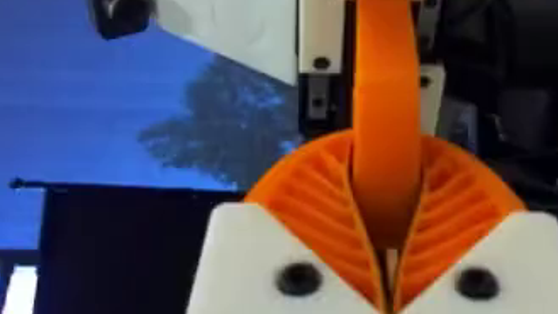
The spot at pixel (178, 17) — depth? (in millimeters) 325 mm
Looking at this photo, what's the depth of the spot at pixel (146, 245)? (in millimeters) 1590 mm
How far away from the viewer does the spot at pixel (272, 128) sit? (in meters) 2.529 m
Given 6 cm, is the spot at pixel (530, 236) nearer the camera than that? No
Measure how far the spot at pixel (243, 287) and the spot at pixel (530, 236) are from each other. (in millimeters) 70 mm
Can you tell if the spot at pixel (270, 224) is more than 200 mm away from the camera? No
